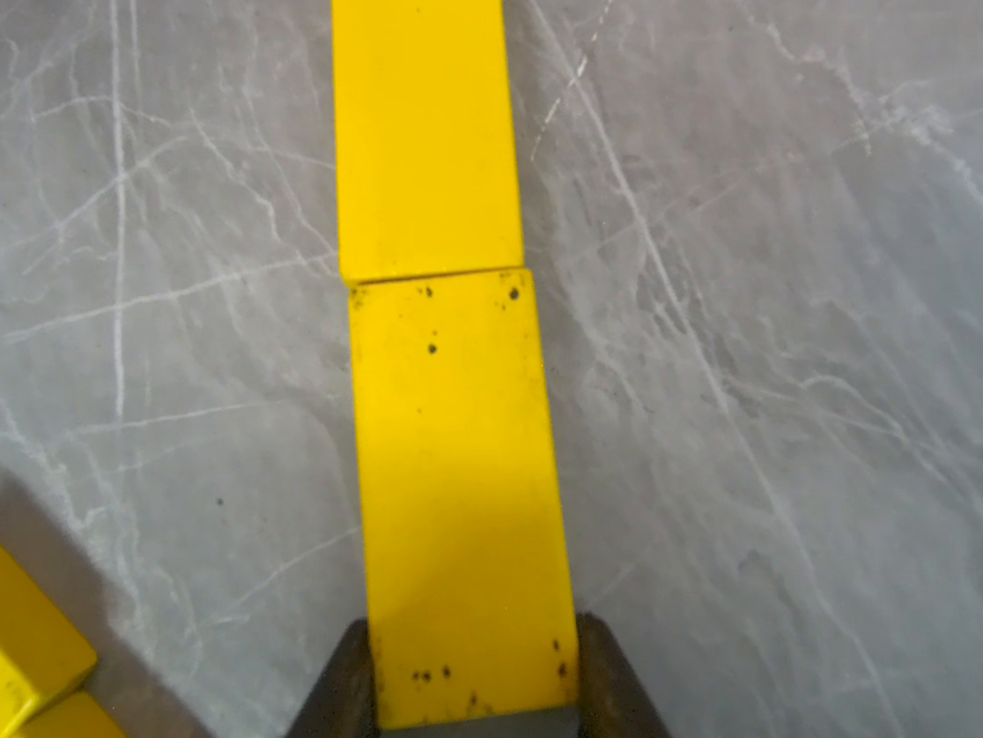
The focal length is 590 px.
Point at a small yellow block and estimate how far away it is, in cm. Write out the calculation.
Pixel: (466, 556)
Opposite edges: (362, 508), (558, 488)
Span in the image = sqrt((558 - 362)**2 + (508 - 488)**2) = 197 px
Physical span ~ 3.0 cm
Distance from the camera = focal length * physical span / span in the image = 590 * 3.0 / 197 = 9.0 cm
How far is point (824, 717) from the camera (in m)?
0.098
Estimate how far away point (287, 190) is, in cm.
11.6
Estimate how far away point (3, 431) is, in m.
0.108
